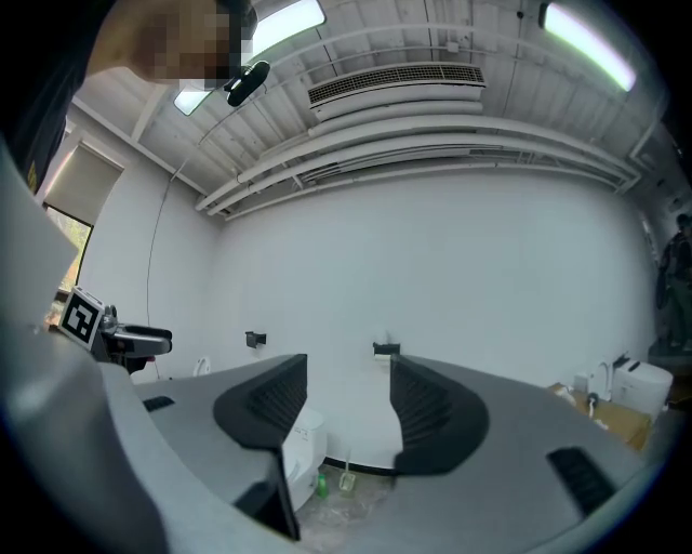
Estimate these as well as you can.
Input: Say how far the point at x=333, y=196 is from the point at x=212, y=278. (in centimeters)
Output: 185.5 centimeters
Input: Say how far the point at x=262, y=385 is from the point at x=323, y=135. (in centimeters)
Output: 143.2 centimeters
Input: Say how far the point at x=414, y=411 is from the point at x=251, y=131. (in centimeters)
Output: 199.5 centimeters
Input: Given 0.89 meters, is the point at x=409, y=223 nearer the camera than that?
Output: no
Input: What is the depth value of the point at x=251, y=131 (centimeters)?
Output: 112.2 centimeters
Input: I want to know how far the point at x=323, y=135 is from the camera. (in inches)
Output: 39.4 inches
